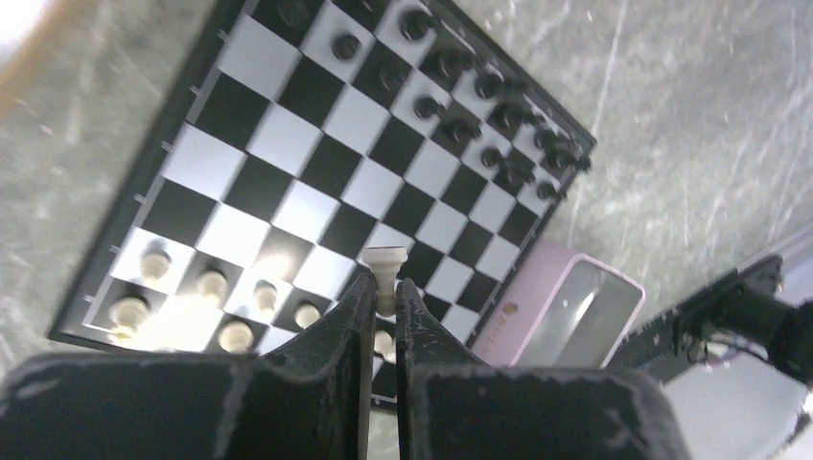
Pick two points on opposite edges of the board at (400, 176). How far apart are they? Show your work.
True size ≈ 31.1 cm
Edge pixels: (128, 176), (574, 176)
Size in the image = 574 − 128 = 446 px
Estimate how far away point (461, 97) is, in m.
0.276
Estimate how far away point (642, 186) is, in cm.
40.5
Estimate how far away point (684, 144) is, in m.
0.410
